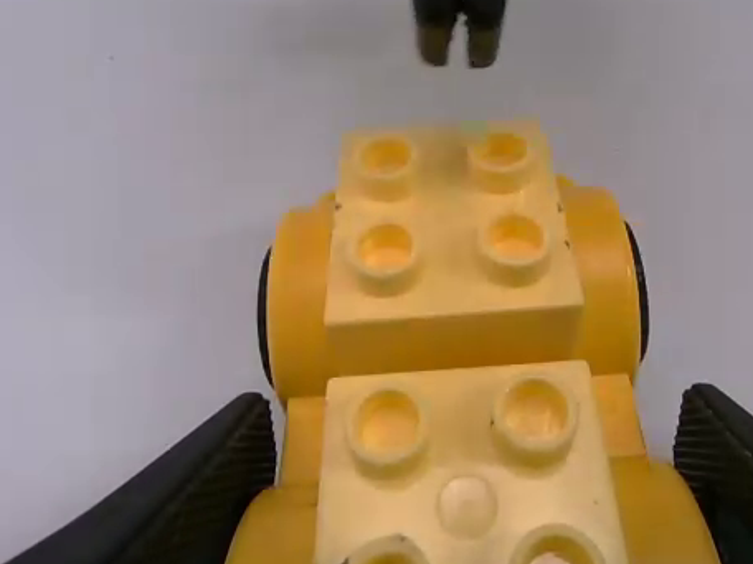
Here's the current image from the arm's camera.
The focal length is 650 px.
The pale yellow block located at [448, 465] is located 2.7 cm from the end effector's fingertips.
